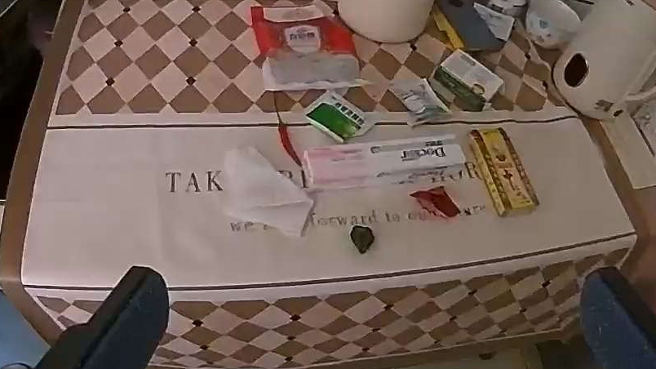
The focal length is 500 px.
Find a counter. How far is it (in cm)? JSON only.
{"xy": [107, 215], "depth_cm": 51.2}
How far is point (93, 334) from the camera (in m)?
0.081
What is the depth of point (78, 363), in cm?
7.2
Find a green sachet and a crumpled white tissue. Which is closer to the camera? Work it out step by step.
Green sachet: pixel (336, 117), depth ≈ 69.1 cm
Crumpled white tissue: pixel (263, 187), depth ≈ 58.9 cm
Comparison: 58.9 < 69.1
Closer: crumpled white tissue
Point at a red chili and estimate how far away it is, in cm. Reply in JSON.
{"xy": [287, 142], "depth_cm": 64.4}
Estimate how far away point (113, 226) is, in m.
0.506
